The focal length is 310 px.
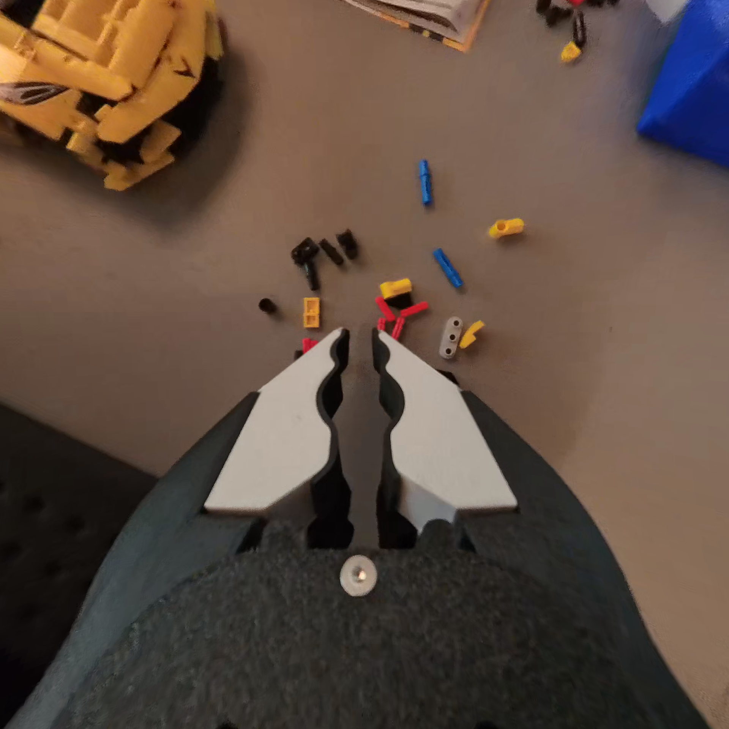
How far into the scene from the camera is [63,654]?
0.150ft

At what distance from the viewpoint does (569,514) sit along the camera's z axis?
62mm

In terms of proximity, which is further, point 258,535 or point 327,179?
point 327,179

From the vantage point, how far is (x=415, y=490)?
0.220 ft

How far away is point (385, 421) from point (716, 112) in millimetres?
208

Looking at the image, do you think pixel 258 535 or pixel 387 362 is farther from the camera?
pixel 387 362

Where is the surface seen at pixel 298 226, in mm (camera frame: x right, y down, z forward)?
(-37, -78, 174)

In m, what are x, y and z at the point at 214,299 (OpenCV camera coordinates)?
(-0.084, -0.036, 0.172)

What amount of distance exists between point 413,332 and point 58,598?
21.7 centimetres

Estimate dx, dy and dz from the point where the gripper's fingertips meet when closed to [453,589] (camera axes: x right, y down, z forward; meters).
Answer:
(0.015, 0.050, -0.104)

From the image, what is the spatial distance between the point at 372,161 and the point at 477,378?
0.137 m

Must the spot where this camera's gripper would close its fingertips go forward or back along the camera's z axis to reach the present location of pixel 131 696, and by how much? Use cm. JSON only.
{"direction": "back", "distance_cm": 11.4}

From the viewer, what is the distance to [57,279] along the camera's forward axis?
172 mm

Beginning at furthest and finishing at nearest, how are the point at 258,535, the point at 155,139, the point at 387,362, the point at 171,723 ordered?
1. the point at 155,139
2. the point at 387,362
3. the point at 258,535
4. the point at 171,723

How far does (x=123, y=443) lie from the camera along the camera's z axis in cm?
16.9

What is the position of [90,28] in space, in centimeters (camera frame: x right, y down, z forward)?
(-12.2, -15.0, 13.6)

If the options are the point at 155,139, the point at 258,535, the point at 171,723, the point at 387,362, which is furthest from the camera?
the point at 155,139

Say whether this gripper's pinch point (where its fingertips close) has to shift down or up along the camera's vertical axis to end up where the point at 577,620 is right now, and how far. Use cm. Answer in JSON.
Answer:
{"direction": "down", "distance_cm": 5.3}

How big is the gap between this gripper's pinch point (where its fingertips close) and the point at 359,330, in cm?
2.0

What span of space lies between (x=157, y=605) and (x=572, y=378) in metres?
0.196

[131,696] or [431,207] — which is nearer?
[131,696]

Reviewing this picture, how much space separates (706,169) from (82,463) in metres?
0.381

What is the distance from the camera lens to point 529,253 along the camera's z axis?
174mm

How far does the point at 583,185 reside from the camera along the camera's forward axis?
6.90 inches

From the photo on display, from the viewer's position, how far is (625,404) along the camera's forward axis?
0.171 metres

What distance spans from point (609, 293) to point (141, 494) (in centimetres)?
27.6

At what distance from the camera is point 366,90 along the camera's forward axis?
177 millimetres
